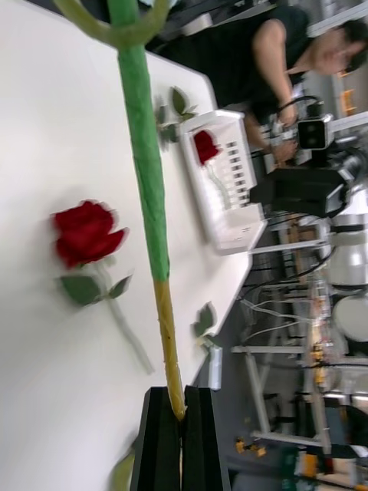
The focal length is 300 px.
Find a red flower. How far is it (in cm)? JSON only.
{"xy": [205, 145], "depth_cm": 78.5}
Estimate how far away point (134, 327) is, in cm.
51.5
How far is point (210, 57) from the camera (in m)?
1.363
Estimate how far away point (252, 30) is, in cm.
127.2
